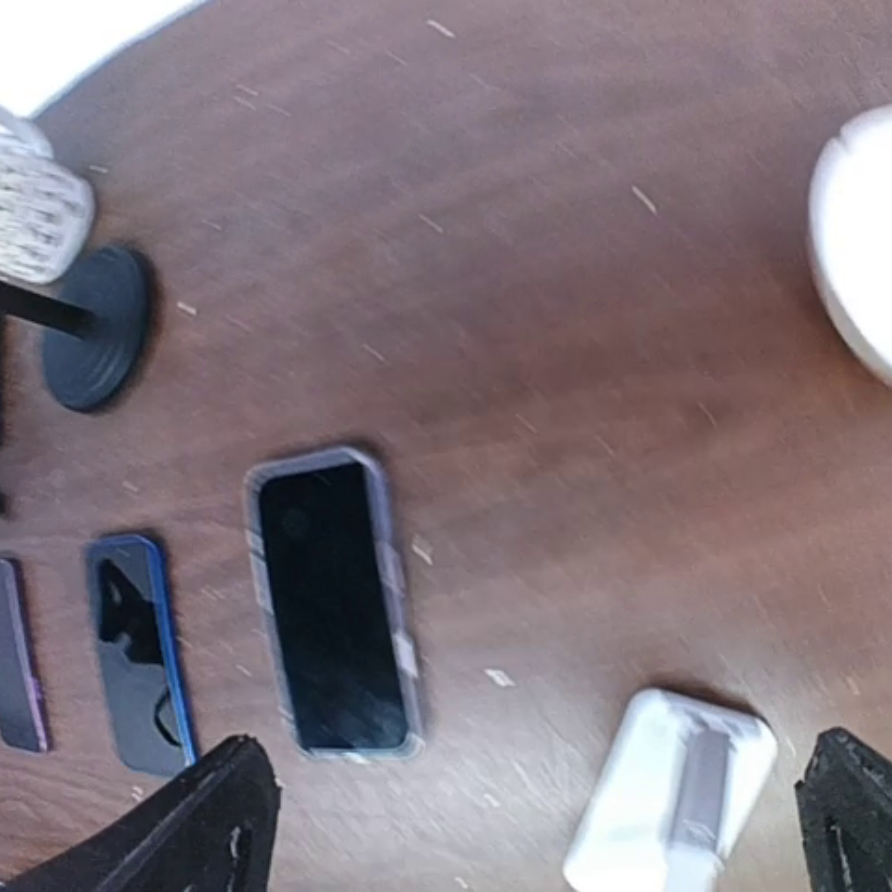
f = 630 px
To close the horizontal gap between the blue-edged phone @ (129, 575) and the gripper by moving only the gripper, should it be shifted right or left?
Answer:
Left.
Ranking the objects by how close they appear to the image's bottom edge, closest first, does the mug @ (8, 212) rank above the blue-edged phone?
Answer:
No.
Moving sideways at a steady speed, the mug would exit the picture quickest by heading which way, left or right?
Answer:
Left.
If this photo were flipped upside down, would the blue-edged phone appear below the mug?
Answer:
No.
